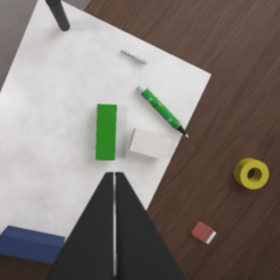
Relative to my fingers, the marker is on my right.
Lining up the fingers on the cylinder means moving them 0.09 meters left and 0.15 meters up.
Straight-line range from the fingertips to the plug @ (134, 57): 0.30 meters.
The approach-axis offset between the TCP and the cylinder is 0.22 meters.
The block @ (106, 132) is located 0.23 meters from the end effector's fingertips.
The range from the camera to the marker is 0.37 meters.
